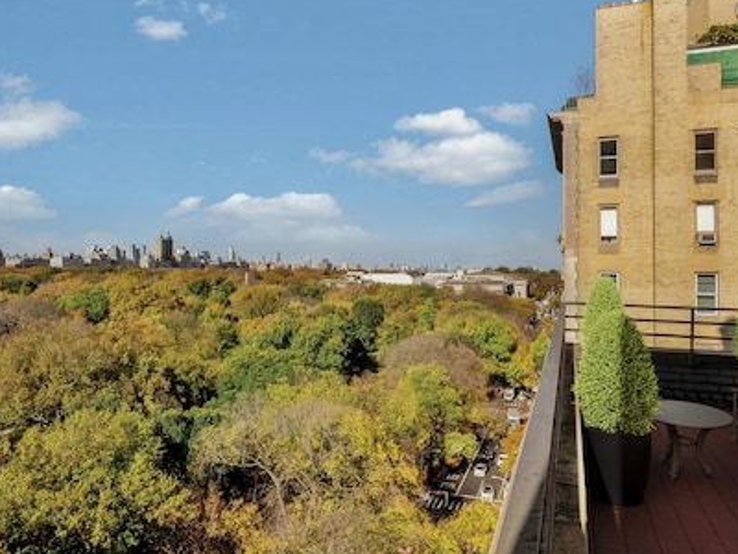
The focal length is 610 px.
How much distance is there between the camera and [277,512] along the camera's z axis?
64.3ft

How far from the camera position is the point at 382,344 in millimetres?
46787

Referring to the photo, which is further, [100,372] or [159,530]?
[100,372]

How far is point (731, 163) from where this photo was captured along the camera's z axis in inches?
597

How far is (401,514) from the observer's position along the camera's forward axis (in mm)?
17293

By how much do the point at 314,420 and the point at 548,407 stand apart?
1743 cm

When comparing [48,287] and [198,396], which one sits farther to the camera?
[48,287]

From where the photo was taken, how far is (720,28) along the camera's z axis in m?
17.9

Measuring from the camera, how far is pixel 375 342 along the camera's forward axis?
48861 millimetres

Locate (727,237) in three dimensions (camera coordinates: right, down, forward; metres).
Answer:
(8.23, -0.93, 15.34)

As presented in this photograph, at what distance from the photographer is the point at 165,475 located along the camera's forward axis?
724 inches

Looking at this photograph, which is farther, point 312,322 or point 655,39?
point 312,322

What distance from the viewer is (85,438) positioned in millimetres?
18432

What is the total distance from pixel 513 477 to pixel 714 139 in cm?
1537

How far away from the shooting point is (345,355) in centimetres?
3897

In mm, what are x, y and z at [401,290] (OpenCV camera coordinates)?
(3342, 1579, 69882)

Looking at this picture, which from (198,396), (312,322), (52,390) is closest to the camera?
(52,390)

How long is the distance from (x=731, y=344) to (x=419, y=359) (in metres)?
22.8

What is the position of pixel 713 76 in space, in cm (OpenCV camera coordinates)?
(795, -470, 1530)

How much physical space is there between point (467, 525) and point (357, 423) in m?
4.56

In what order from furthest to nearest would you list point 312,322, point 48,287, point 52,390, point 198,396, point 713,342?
point 48,287, point 312,322, point 198,396, point 52,390, point 713,342

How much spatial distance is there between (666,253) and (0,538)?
59.2 ft

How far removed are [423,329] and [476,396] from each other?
15.9 m
